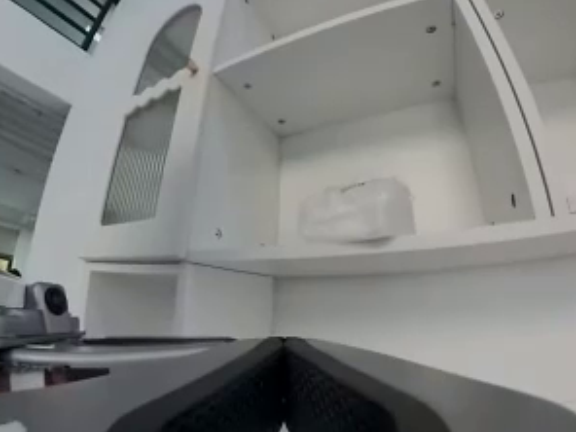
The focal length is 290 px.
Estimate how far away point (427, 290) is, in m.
0.431
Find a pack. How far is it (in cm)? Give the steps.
Location: (357, 209)
Opposite edges: (299, 220), (411, 206)
Apparent size = √((411 − 299)² + (220 − 206)²) = 113 px
Real size ≈ 11.5 cm
Distance from the camera = focal length × real size ÷ apparent size = 290 × 11.5 ÷ 113 = 29.5 cm
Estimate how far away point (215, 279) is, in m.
0.411
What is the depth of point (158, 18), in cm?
142.3
